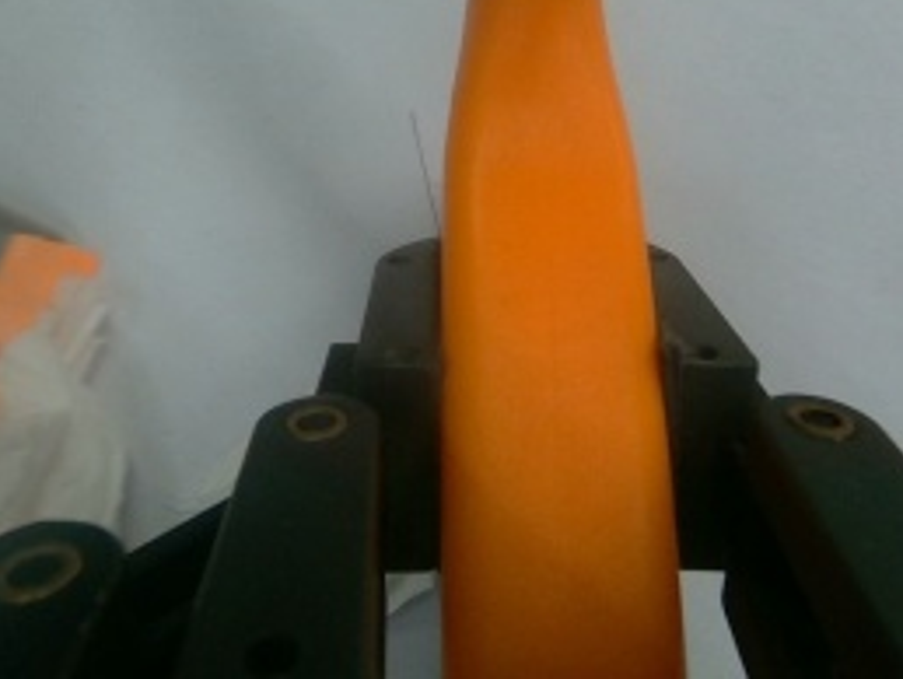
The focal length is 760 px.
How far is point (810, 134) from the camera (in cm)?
17.9
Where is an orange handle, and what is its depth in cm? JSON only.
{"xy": [561, 530], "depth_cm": 7.1}
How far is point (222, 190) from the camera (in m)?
0.164
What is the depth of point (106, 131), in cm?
16.8
